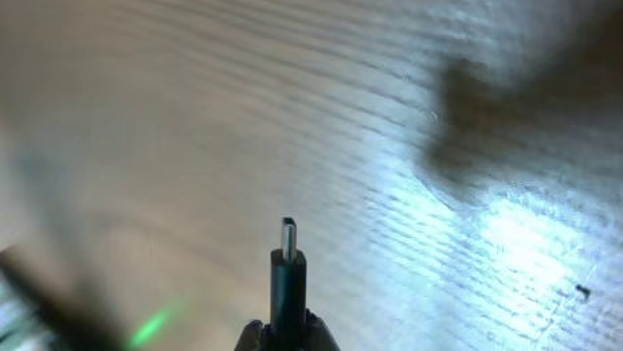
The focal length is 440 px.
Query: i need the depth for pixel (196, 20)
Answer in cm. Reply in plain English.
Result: Pixel (196, 20) sits 13.3cm from the camera.
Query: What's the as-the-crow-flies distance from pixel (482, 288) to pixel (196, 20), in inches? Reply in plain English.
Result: The estimated distance from pixel (196, 20) to pixel (482, 288) is 4.4in.
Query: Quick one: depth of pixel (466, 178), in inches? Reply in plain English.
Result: Seen from the camera, pixel (466, 178) lies at a depth of 4.2in.
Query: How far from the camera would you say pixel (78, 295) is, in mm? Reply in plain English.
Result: The distance between the lens and pixel (78, 295) is 362mm.
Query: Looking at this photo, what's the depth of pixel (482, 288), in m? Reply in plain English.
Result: In camera coordinates, pixel (482, 288) has a depth of 0.117m.
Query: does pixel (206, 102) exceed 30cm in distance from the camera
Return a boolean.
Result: False
